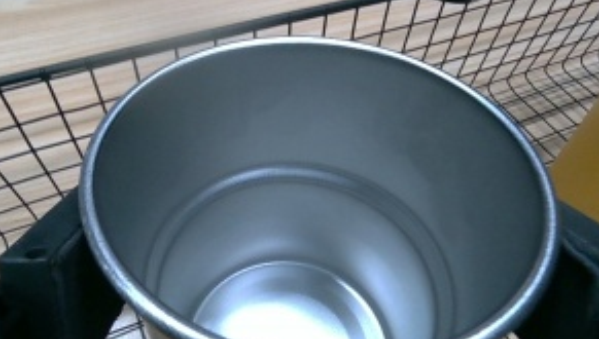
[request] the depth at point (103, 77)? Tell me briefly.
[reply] It's roughly 8.8 inches from the lens.
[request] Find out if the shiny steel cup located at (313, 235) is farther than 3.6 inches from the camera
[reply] yes
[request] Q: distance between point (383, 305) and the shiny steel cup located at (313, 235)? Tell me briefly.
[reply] About 1.0 inches apart.
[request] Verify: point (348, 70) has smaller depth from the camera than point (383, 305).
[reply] yes
